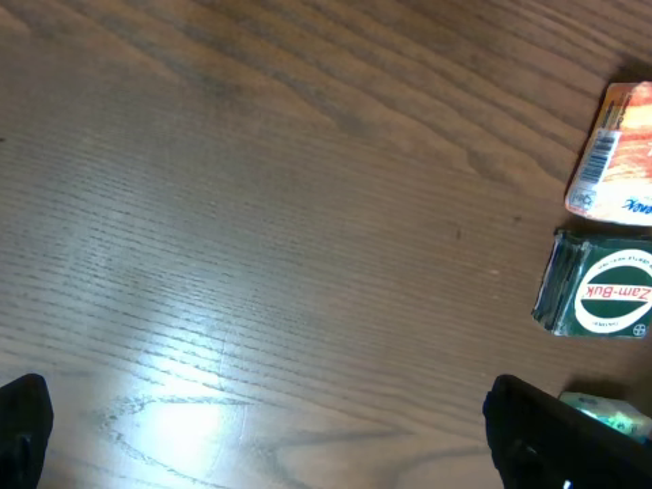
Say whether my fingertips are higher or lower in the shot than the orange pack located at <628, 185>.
Lower.
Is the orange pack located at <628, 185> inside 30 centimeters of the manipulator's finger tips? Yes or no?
Yes.
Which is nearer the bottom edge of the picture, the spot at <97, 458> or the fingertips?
The spot at <97, 458>.
